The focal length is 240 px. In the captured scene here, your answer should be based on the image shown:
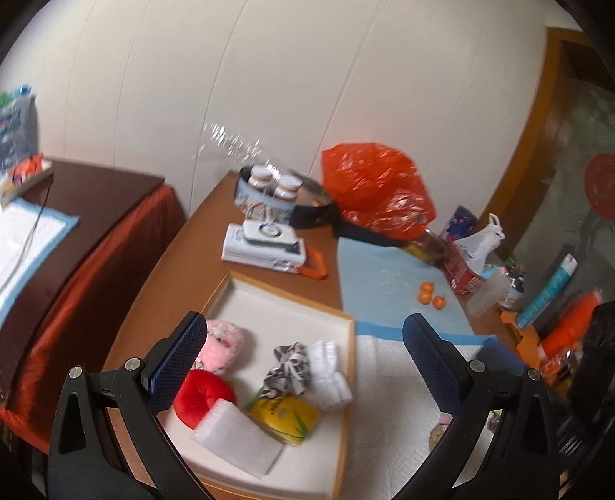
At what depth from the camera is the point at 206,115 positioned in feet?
2.033

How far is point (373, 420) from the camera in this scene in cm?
25.1

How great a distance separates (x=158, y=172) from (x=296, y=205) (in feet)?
1.902

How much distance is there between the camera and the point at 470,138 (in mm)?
651

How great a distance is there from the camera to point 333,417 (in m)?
0.242

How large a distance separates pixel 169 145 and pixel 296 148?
17.50 inches

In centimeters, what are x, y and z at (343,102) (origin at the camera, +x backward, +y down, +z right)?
(-61.5, -45.6, 11.7)

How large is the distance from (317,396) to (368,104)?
753 millimetres

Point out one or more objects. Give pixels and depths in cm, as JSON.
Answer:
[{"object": "pink plush", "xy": [225, 348], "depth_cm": 23.1}, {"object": "leopard-print cloth", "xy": [290, 365], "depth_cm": 24.6}, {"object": "white foam block", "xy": [238, 442], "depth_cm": 15.3}, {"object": "dark side table", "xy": [105, 199], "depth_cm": 50.1}, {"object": "white cloth", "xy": [329, 369], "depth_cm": 26.1}, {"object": "orange plastic bag", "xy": [381, 192], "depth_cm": 55.1}]

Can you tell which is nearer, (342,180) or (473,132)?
(342,180)

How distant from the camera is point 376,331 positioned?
0.390 metres

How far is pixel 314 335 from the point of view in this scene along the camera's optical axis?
0.341 meters

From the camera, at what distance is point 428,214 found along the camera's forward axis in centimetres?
56.1

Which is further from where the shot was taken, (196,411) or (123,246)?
(123,246)

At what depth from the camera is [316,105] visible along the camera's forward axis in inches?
24.41

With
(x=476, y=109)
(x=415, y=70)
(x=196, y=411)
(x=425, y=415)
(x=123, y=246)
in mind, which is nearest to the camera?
(x=196, y=411)

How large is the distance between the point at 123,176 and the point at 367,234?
2.706 feet

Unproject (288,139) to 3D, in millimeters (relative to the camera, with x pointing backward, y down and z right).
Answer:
(-685, -352, -51)
